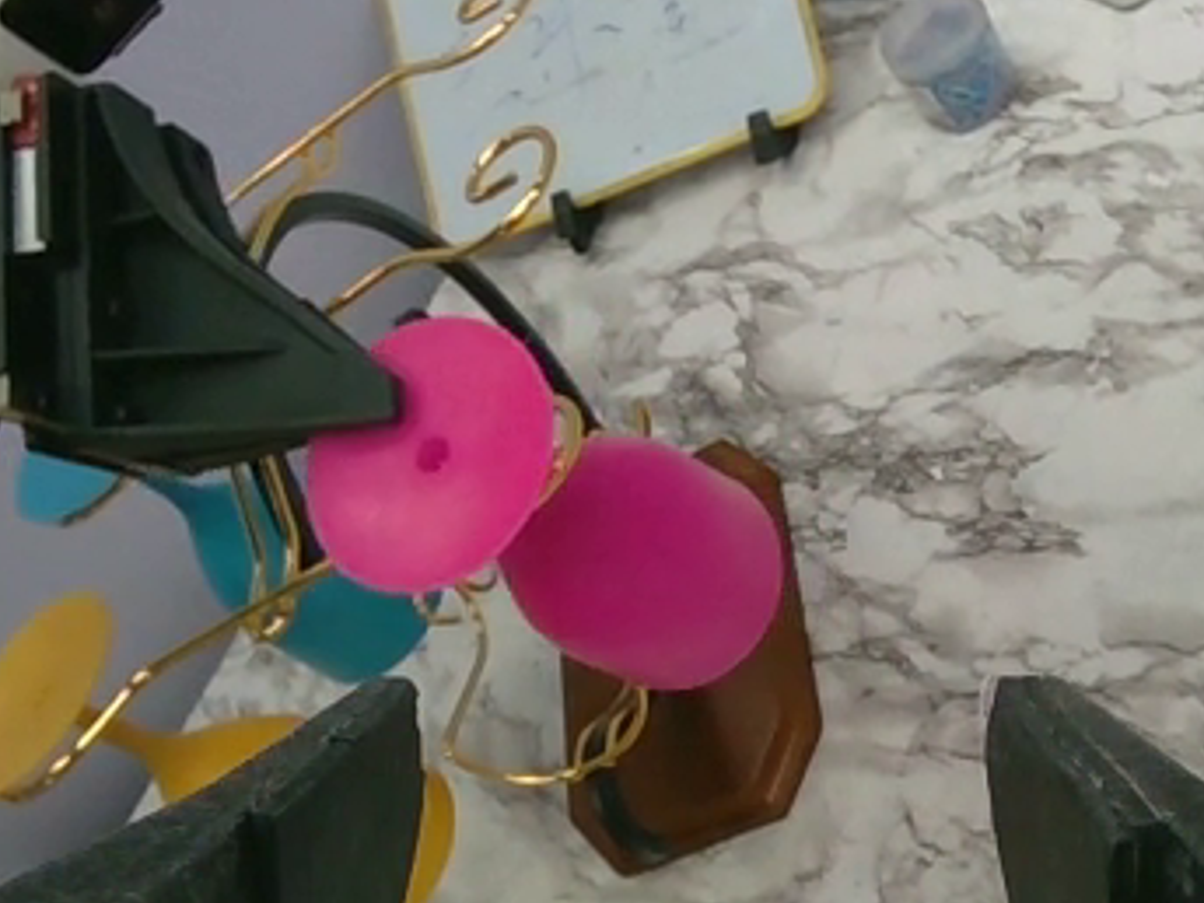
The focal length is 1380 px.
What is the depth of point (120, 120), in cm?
36.6
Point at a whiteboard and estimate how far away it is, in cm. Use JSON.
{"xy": [666, 29], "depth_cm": 83.2}
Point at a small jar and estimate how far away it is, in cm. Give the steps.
Position in the image: (939, 40)
Edges: (903, 81), (994, 36)
Apparent size = √((994 - 903)² + (81 - 36)²) = 102 px
Real size ≈ 5.2 cm
Distance from the camera = focal length × real size / apparent size = 1380 × 5.2 / 102 = 70.4 cm
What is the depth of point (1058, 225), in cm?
68.7
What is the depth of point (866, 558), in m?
0.655
